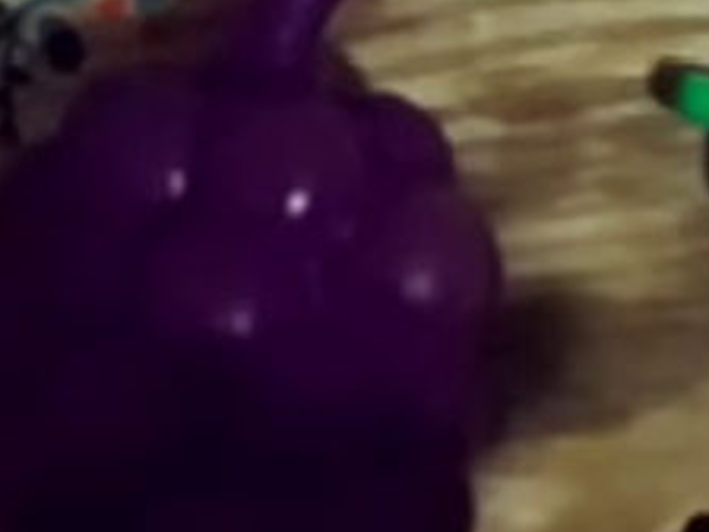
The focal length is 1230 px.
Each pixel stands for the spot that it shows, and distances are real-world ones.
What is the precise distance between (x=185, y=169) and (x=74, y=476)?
3.3 centimetres

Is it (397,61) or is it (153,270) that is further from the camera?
(397,61)

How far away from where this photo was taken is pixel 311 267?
12.1 cm

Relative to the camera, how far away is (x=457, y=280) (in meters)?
0.128

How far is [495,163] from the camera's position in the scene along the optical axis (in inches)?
7.18

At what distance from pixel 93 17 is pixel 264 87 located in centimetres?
4.6

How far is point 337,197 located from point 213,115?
0.015m

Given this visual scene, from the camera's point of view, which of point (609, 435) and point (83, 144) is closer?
point (83, 144)

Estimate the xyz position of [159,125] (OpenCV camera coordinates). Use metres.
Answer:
(-0.020, -0.014, 0.122)

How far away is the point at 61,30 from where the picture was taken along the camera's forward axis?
0.162 meters

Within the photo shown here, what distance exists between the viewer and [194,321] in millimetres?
118

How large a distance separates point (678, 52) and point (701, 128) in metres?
0.013

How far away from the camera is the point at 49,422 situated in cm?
12.1

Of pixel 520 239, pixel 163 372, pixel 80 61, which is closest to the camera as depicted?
pixel 163 372

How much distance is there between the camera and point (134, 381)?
0.119 metres

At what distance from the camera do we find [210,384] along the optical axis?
119mm

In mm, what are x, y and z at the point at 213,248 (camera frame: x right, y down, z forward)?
(-14, -2, 119)

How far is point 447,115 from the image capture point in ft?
0.587

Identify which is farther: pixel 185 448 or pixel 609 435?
pixel 609 435

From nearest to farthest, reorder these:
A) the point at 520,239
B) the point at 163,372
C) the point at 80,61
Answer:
the point at 163,372 → the point at 80,61 → the point at 520,239

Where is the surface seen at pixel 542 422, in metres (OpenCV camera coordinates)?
(0.030, 0.025, 0.195)

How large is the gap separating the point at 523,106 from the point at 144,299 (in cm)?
8.2

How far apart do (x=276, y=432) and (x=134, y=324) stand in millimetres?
18
